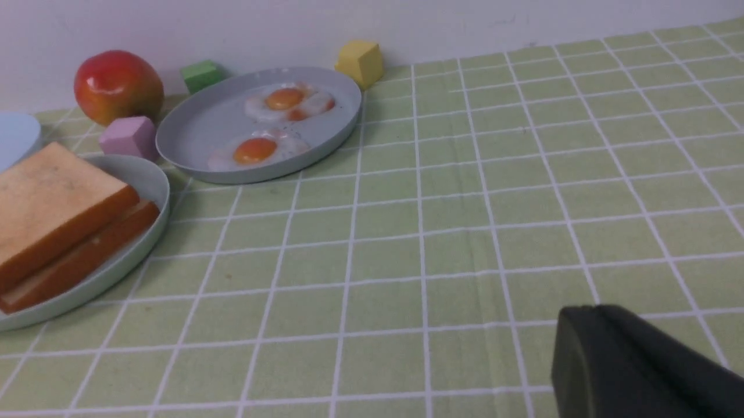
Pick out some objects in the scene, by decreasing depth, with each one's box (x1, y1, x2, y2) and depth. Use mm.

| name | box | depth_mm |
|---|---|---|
| light blue plate | [0, 112, 42, 172] | 546 |
| green block | [181, 60, 225, 94] | 532 |
| gray plate | [156, 67, 362, 184] | 521 |
| fried egg | [245, 82, 335, 122] | 514 |
| yellow block | [335, 40, 384, 91] | 512 |
| red apple | [74, 50, 164, 126] | 482 |
| fried egg | [207, 129, 310, 171] | 454 |
| pink block | [99, 116, 159, 162] | 451 |
| gray plate | [0, 155, 170, 331] | 432 |

